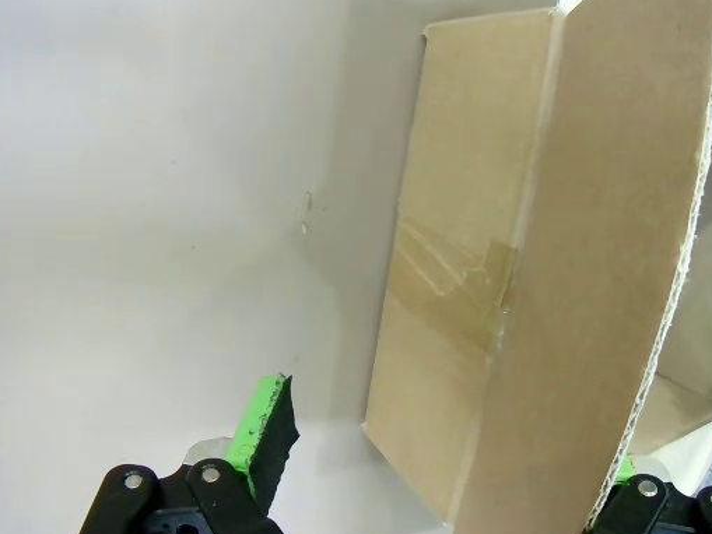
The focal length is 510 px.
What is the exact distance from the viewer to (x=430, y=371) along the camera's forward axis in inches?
9.86

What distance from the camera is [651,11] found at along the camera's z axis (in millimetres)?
97

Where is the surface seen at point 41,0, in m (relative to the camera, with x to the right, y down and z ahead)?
(-0.145, -0.120, 0.177)

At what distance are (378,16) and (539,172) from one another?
0.13 m

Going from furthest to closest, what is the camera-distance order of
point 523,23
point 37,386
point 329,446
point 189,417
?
point 329,446 → point 189,417 → point 37,386 → point 523,23

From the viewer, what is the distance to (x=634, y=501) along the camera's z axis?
0.273ft

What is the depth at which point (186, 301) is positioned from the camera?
0.825ft

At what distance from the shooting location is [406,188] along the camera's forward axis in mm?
279

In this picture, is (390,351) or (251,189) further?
(390,351)

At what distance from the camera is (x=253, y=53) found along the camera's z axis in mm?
229

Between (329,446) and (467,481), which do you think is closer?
(467,481)

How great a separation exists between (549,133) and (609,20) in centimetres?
5.4

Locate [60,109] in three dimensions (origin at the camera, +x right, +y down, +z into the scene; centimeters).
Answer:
(-13.6, -7.1, 19.7)

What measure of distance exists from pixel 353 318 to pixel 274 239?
0.07 meters

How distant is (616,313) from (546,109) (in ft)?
0.33

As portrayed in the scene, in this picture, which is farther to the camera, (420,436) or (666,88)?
(420,436)

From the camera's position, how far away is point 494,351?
204mm

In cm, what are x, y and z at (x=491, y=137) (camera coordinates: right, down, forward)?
(5.9, -5.7, 21.1)

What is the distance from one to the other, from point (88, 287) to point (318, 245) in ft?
0.40

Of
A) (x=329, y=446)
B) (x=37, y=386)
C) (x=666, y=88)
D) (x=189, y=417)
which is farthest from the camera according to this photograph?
(x=329, y=446)

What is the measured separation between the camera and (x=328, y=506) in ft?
1.09

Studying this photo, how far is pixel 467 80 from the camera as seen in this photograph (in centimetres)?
22.7

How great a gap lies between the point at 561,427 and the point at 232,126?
19.5cm
